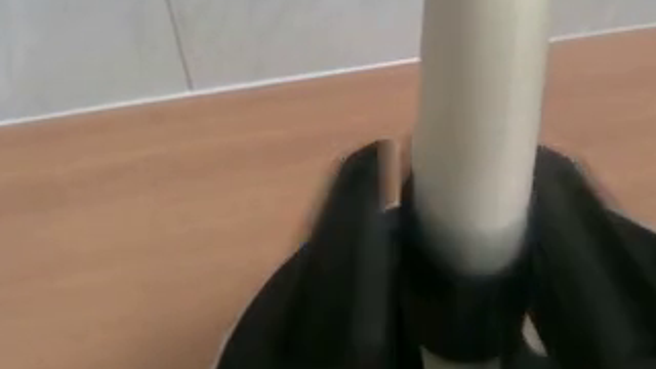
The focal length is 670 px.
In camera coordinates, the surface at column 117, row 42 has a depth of 60 cm.
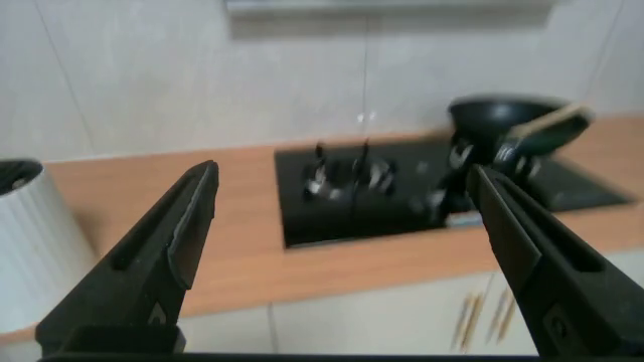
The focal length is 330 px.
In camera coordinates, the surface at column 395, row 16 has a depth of 82 cm.
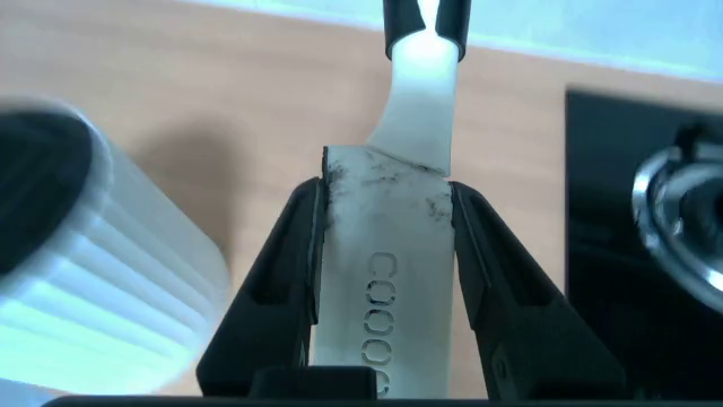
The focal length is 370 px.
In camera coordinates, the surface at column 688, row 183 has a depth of 36 cm.
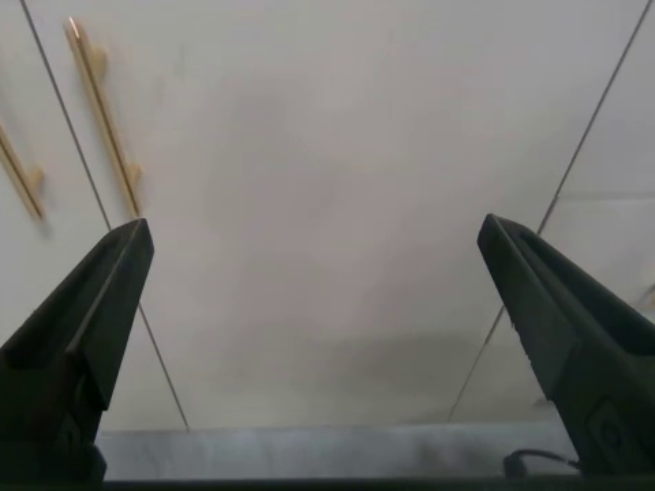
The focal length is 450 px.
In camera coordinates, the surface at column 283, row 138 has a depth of 31 cm.
